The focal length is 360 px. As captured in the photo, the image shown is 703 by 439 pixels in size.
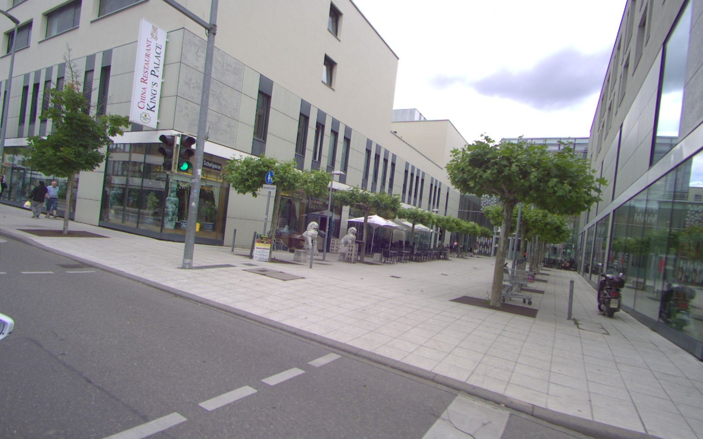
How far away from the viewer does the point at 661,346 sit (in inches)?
259

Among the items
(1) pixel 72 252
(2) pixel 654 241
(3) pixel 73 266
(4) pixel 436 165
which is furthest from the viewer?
(4) pixel 436 165

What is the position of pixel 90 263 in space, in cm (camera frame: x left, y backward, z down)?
(586, -808, 75)

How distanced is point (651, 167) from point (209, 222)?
1611 centimetres

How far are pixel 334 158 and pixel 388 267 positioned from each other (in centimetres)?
826

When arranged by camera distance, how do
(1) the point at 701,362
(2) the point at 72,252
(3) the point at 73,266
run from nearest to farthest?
(1) the point at 701,362 < (3) the point at 73,266 < (2) the point at 72,252

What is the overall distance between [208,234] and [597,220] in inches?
958

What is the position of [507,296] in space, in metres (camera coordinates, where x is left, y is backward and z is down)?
(-4.54, -10.62, 1.90)

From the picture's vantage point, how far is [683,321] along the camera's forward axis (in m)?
9.13

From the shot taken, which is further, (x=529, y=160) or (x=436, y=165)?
(x=436, y=165)

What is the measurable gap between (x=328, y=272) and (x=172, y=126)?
26.5 feet

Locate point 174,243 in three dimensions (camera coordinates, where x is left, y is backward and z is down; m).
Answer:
(6.73, -13.64, 0.51)

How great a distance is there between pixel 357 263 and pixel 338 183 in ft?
24.3

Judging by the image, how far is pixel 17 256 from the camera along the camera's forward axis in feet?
26.3

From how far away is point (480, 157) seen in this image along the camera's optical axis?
861 cm

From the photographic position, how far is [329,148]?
2250 cm

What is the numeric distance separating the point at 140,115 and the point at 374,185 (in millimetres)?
17718

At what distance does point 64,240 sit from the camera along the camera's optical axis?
10652 mm

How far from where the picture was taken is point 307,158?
67.9ft

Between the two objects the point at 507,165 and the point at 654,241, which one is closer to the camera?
the point at 507,165

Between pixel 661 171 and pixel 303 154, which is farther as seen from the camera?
pixel 303 154

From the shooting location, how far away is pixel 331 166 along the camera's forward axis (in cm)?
2329

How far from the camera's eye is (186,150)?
26.7 ft
